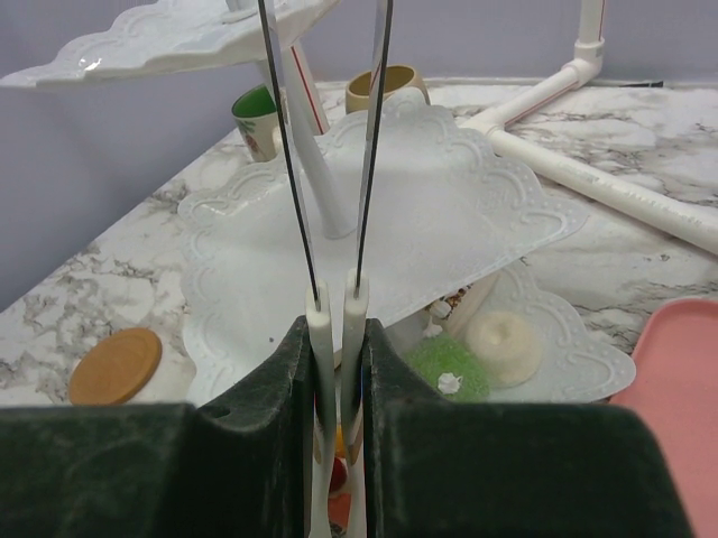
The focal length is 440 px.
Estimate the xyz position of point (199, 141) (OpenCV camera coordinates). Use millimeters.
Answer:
(-280, -224, 749)

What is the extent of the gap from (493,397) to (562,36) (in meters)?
0.51

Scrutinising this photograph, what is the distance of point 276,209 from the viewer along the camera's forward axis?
29.2cm

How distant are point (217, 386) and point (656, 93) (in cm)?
58.0

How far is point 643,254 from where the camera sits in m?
0.35

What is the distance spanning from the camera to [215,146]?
723mm

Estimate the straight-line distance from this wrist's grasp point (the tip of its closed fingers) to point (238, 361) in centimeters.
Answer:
8.4

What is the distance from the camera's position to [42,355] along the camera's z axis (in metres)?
0.46

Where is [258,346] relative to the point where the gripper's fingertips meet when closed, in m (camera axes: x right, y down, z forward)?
(-0.046, 0.017, 0.068)

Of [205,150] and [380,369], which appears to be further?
[205,150]

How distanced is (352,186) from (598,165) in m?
0.30

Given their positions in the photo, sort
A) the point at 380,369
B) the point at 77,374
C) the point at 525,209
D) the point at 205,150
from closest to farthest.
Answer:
the point at 380,369, the point at 525,209, the point at 77,374, the point at 205,150

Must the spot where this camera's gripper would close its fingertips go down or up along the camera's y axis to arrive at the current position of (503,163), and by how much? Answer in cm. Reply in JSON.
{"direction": "up", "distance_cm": 7.7}

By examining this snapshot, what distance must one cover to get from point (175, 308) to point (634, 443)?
0.48 m

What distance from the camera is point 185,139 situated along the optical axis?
2.394 ft

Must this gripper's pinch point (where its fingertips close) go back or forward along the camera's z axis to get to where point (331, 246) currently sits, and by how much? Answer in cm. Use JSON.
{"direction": "forward", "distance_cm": 11.5}

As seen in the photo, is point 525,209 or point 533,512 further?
point 525,209

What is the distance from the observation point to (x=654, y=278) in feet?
1.11

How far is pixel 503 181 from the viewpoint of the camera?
229mm

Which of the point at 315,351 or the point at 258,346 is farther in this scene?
the point at 258,346

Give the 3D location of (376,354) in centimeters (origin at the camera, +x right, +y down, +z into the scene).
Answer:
(0.3, 2.1, 11.0)

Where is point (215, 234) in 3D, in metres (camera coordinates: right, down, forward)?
(-0.096, -0.025, 0.287)

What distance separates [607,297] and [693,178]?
170mm

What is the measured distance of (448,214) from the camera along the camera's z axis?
23.8 centimetres

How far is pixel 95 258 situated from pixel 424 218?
0.50 m

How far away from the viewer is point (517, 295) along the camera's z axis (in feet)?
1.13

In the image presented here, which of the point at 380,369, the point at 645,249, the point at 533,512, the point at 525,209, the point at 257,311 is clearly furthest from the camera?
the point at 645,249
